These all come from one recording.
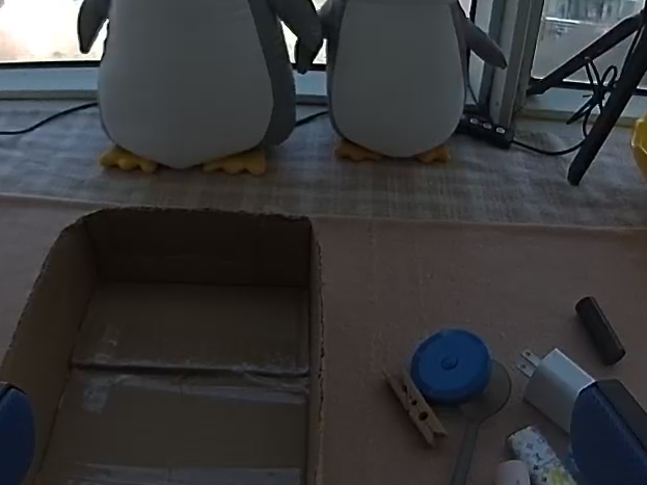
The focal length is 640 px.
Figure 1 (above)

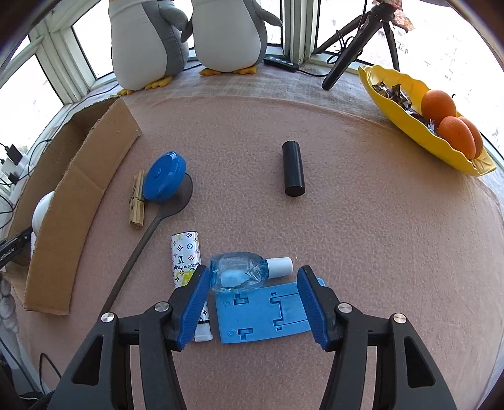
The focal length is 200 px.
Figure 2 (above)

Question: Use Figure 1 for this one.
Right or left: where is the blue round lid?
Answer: right

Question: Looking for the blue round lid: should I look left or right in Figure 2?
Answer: left

